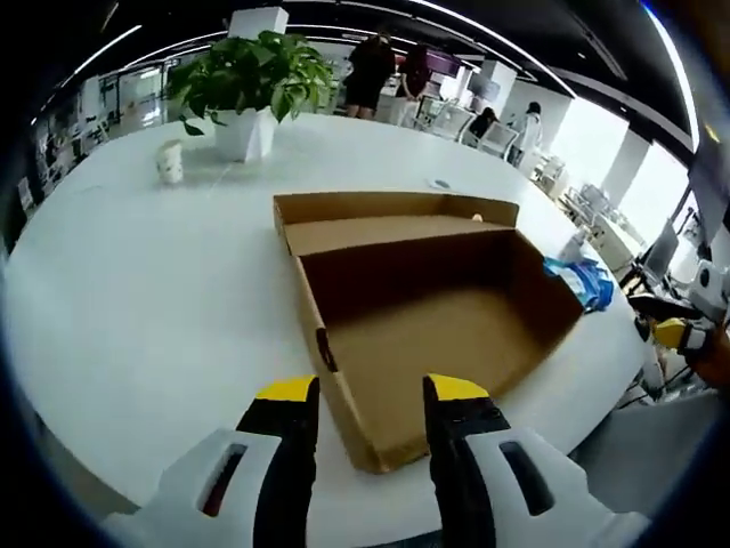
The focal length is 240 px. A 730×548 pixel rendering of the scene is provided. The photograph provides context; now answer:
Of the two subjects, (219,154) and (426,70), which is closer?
(219,154)

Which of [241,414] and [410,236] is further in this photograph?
[410,236]

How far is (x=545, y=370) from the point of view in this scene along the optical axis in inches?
9.67

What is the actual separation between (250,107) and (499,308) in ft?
1.809

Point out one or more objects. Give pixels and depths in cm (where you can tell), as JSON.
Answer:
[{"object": "white round desk", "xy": [148, 297]}, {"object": "paper cup", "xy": [170, 161]}, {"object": "shoe box", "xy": [434, 320], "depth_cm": 26.5}, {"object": "potted plant", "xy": [245, 86], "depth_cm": 28.8}]

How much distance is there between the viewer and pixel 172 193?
0.323 meters

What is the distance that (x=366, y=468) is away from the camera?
0.148 meters

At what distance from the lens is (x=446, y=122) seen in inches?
84.91

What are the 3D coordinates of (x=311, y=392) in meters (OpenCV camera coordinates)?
(-0.027, 0.053, 0.094)

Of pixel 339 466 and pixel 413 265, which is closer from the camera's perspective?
pixel 339 466

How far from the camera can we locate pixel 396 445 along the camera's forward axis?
0.164 metres

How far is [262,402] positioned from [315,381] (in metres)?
0.031

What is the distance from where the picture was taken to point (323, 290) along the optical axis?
0.226 meters

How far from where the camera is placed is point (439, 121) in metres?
2.126

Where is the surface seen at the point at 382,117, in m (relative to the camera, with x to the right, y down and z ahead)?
(0.110, -1.888, 2.516)

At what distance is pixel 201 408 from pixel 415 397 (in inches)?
7.76

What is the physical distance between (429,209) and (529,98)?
675.5 centimetres

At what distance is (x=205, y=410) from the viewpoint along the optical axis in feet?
0.474
